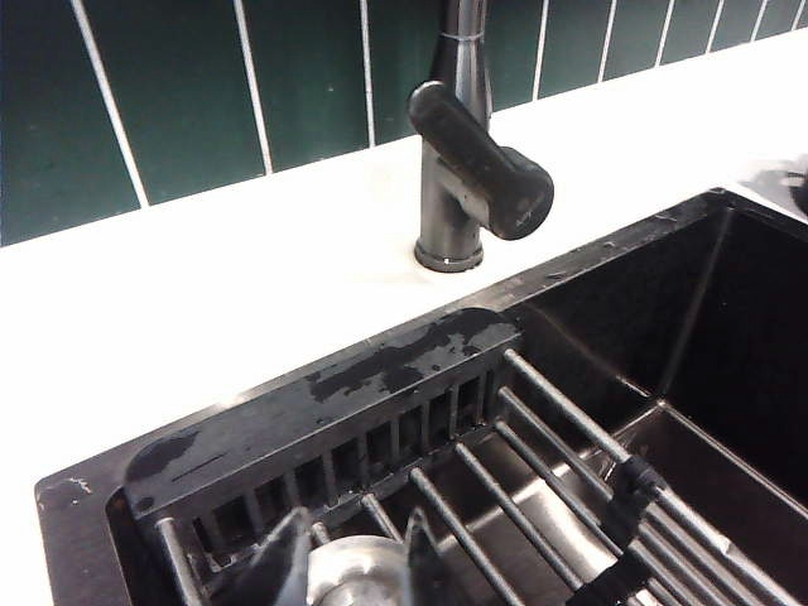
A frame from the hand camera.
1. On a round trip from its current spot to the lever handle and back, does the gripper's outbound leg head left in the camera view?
No.
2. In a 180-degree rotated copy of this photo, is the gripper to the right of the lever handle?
Yes.
